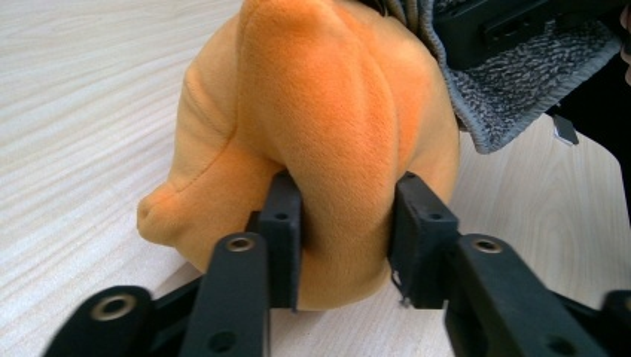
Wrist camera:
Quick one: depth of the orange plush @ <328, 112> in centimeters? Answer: 8.0
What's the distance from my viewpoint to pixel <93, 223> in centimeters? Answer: 14.9
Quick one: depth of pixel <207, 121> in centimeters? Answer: 9.6
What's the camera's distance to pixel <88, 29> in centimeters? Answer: 24.1
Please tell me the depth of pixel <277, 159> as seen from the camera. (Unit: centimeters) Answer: 9.5
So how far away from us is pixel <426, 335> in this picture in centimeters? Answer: 15.9
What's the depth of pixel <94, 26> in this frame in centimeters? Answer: 24.6
